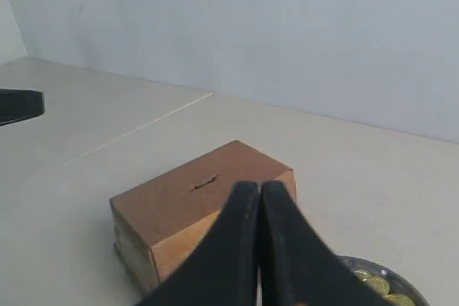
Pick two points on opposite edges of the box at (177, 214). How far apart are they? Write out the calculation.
Actual size ≈ 22.6 cm
Endpoints: (118, 252), (269, 156)
Size in pixels = sqrt((269 - 118)^2 + (252 - 156)^2) = 179 px
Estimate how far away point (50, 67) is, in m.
1.70
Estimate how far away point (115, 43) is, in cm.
137.5
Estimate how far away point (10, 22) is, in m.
1.79
